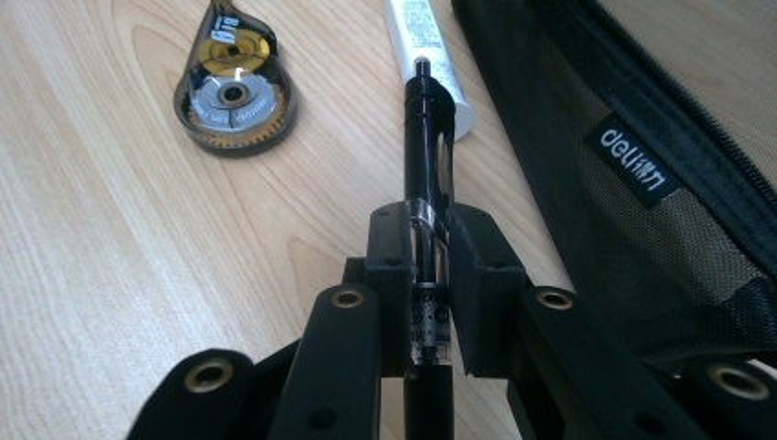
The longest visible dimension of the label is 2cm.
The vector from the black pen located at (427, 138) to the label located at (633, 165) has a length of 5cm.
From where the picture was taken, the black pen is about 11cm away.
